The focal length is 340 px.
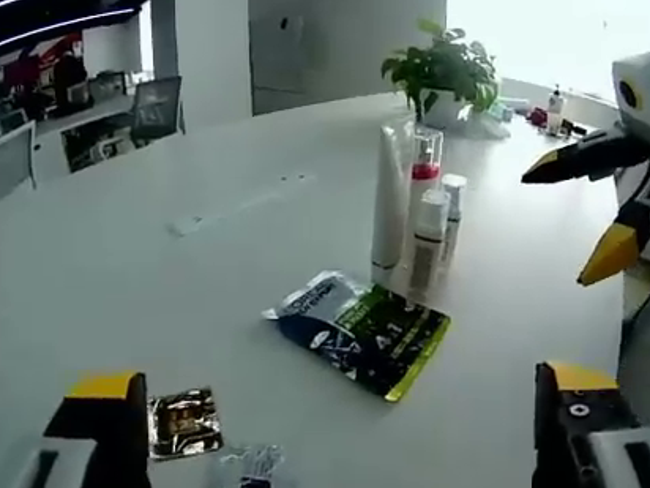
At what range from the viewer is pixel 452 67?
85.2 centimetres

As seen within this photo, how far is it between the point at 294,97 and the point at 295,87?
0.11 metres

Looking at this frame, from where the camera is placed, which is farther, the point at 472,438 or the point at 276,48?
the point at 276,48

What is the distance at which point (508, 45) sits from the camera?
1.81 metres

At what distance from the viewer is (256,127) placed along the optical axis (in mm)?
1000

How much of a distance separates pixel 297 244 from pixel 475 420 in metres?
0.31

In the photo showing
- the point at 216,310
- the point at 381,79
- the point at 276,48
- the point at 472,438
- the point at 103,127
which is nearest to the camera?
the point at 472,438

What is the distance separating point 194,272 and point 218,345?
12.7cm

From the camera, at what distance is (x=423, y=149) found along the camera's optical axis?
0.33 m

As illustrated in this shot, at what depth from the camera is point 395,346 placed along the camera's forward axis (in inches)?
11.73

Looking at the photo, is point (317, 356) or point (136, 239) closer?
point (317, 356)

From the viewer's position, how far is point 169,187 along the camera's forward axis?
2.047 ft

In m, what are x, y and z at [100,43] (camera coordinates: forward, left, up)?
(3.708, 3.677, 3.097)

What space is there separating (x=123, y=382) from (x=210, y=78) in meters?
2.96

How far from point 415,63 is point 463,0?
174.9cm

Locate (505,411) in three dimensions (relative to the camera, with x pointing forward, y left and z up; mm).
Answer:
(227, -150, -145)

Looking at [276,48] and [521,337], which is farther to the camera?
[276,48]

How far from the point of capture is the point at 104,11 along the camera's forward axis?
11.503ft

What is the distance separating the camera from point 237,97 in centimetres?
276.1

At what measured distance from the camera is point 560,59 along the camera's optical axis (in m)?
1.59

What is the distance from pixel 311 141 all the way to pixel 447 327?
2.158ft

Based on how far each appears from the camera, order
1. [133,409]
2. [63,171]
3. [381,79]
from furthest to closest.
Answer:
[381,79], [63,171], [133,409]

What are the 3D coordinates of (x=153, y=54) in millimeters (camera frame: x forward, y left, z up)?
(2464, 1641, 1736)
